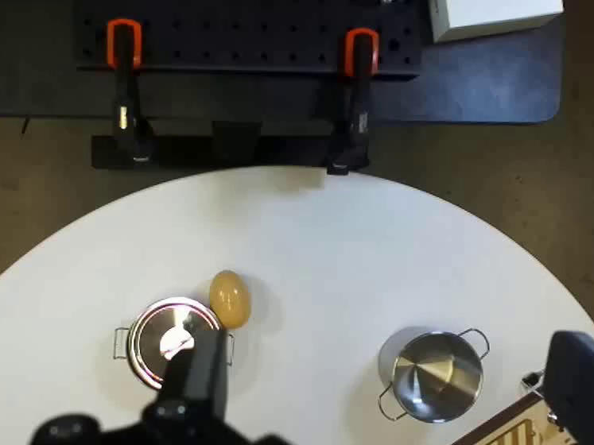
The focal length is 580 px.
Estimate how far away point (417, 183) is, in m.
1.56
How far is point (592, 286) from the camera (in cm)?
161.7
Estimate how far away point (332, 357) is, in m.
0.66
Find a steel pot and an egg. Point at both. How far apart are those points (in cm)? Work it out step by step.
Steel pot: at (430, 362), depth ~ 60.0 cm
Egg: at (229, 292), depth ~ 60.4 cm
Gap in the image plane ~ 21.9 cm
Depth gap = 60.4 - 60.0 = 0.4 cm
Total distance = sqrt(gap in the image plane**2 + depth gap**2) = sqrt(21.9**2 + 0.4**2) = 21.9 cm
